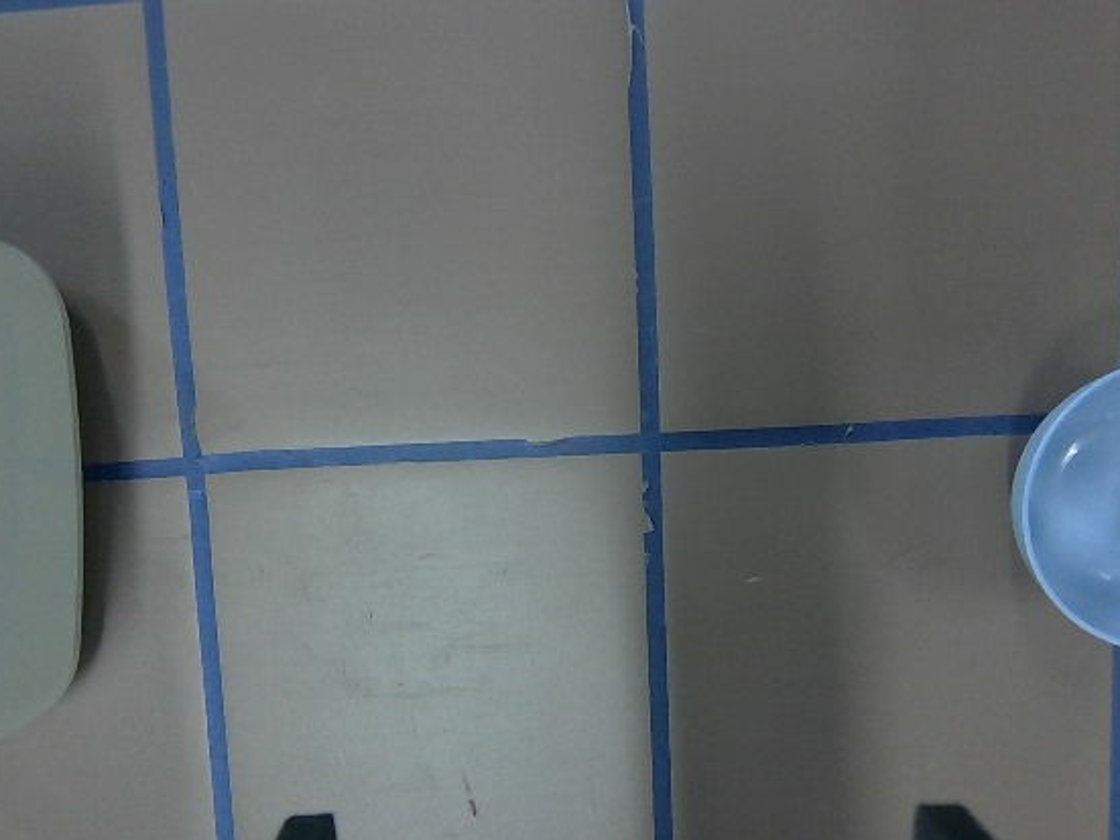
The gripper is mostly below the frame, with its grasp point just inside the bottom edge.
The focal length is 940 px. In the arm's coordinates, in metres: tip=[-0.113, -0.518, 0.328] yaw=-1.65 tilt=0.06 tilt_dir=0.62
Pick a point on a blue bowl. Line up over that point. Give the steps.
Blue bowl: at (1102, 476)
Spot straight below the gripper: (601, 560)
Error right in the picture: about 0.250 m
Error up in the picture: about 0.039 m
Picture right, in the arm's axes = (cos(yaw), sin(yaw)) = (cos(-1.65), sin(-1.65)) = (-0.079, -0.997)
Picture up, in the arm's axes = (-sin(yaw), cos(yaw)) = (0.997, -0.079)
Move = error right * picture right + error up * picture up = 0.250 * (-0.079, -0.997) + 0.039 * (0.997, -0.079) = (0.019, -0.252) m
Goal = tip + move = (-0.113, -0.518) + (0.019, -0.252) = (-0.094, -0.770) m
Length of the move = sqrt(0.019^2 + (-0.252)^2) = 0.253 m
Lined up to begin with (within 0.02 m)? 0.253 >= 0.02, so no
